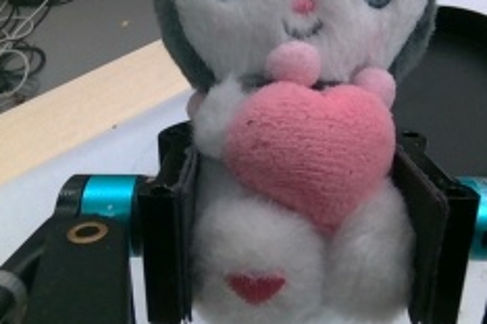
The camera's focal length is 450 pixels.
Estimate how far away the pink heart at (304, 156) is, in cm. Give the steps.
Actual size ≈ 2.2 cm
Endpoints: (277, 202), (346, 86)
Apparent size = √((346 − 277)² + (202 − 86)²) = 135 px
Depth = focal length × actual size / apparent size = 450 × 2.2 / 135 = 7.3 cm
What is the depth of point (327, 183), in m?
0.07
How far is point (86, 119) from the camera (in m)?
0.38
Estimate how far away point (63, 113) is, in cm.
38.9
